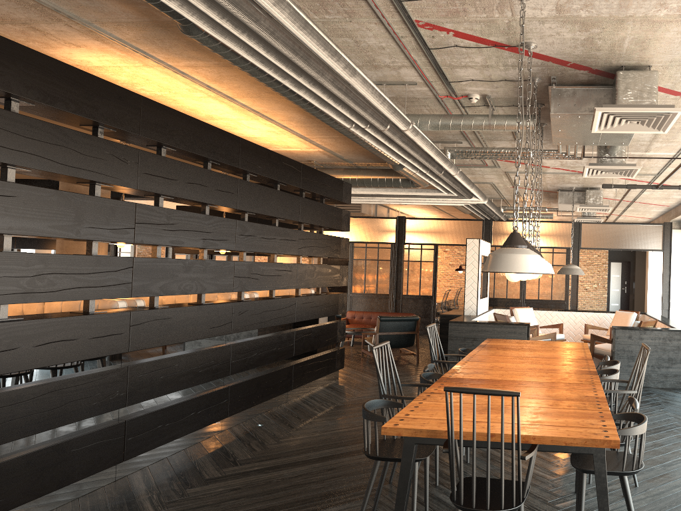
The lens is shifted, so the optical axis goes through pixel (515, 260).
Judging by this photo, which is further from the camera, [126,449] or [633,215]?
[633,215]

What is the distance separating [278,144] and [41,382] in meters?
4.33

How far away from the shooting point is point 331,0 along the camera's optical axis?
3209mm

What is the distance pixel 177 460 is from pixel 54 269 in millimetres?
1838

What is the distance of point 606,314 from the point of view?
445 inches

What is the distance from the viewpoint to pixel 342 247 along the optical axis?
762cm

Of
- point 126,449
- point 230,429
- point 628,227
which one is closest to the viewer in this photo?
point 126,449

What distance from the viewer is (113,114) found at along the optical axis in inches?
147

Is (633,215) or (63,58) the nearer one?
(63,58)

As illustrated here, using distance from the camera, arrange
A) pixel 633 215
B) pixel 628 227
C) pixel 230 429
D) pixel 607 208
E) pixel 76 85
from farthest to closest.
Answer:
pixel 633 215, pixel 628 227, pixel 607 208, pixel 230 429, pixel 76 85

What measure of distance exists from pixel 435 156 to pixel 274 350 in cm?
270

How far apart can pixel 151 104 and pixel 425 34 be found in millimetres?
2155

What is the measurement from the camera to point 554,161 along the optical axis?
758 centimetres

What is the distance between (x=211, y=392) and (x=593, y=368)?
3343 mm

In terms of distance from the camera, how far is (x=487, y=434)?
2.51 meters

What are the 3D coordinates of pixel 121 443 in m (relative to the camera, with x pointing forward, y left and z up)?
(3.88, 2.76, -1.28)

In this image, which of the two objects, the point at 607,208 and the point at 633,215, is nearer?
the point at 607,208

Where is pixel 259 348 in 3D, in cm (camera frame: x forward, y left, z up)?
(561, 260, -88)

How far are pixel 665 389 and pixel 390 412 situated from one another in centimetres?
500

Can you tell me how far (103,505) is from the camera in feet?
11.5

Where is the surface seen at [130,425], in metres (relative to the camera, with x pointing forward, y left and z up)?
(3.96, 2.75, -1.18)

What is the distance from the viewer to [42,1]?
3295 millimetres

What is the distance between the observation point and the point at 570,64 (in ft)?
13.3
